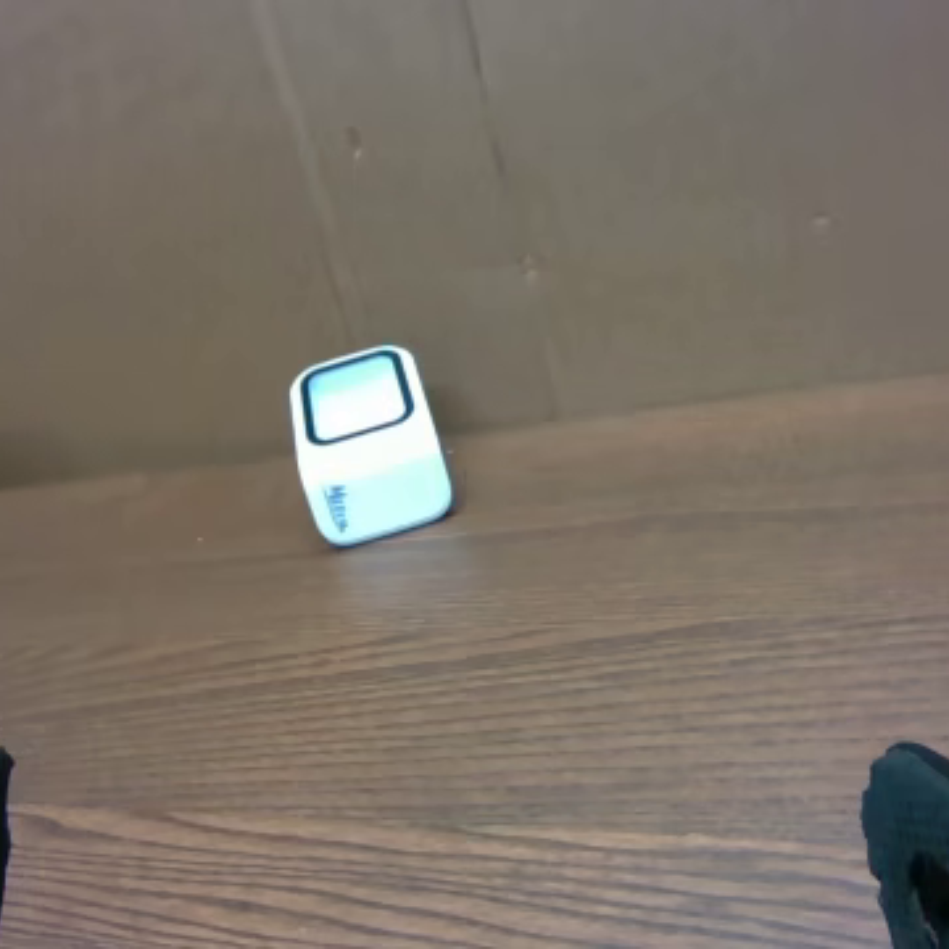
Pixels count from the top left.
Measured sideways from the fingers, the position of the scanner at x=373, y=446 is 5.7cm to the left.
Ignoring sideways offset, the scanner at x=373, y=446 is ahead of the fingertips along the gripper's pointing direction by 42.0cm.
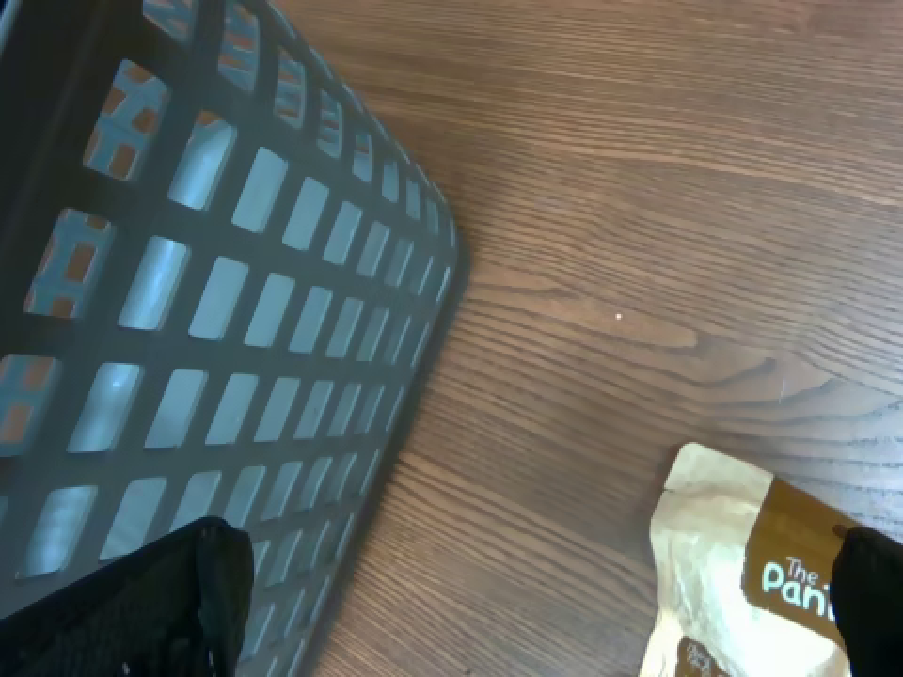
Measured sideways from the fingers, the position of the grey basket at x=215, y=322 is 9.9cm to the left.
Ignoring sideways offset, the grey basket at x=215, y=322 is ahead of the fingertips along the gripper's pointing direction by 10.1cm.
